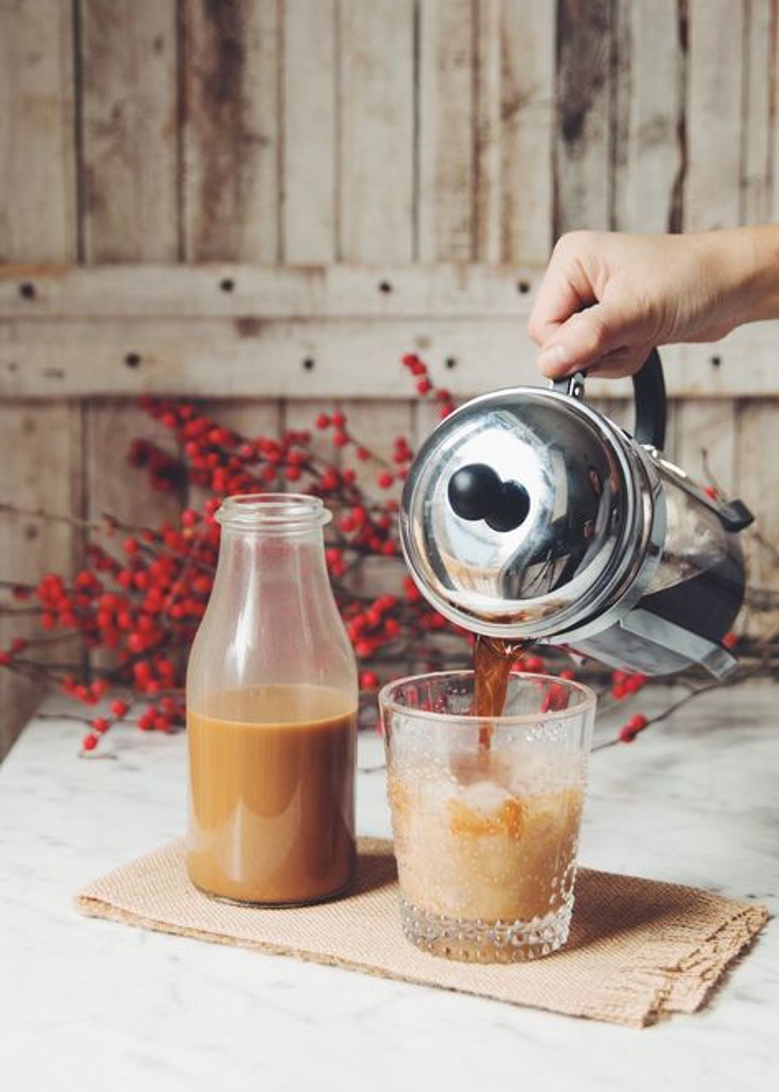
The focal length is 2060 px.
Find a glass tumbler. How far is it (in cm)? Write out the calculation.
Pixel: (488, 812)
Opposite edges: (468, 671), (488, 961)
Size in the image = √((488 − 468)² + (961 − 671)²) = 291 px
True size ≈ 12.4 cm
Distance = focal length × true size / size in the image = 2060 × 12.4 / 291 = 87.8 cm
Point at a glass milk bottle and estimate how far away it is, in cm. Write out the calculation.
Pixel: (272, 714)
Opposite edges: (269, 905), (272, 493)
Size in the image = √((272 − 269)² + (905 − 493)²) = 412 px
True size ≈ 18.8 cm
Distance = focal length × true size / size in the image = 2060 × 18.8 / 412 = 94.0 cm
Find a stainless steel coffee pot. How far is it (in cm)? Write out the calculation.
Pixel: (575, 529)
Opposite edges: (417, 457), (740, 605)
Size in the image = √((740 − 417)² + (605 − 457)²) = 355 px
True size ≈ 15.0 cm
Distance = focal length × true size / size in the image = 2060 × 15.0 / 355 = 87.0 cm
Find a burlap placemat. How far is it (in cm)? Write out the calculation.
Pixel: (368, 938)
Opposite edges: (81, 898), (733, 957)
Size in the image = √((733 − 81)² + (957 − 898)²) = 655 px
True size ≈ 28.7 cm
Distance = focal length × true size / size in the image = 2060 × 28.7 / 655 = 90.3 cm
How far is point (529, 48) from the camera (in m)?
1.371
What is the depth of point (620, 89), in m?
1.380
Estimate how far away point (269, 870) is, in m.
0.934
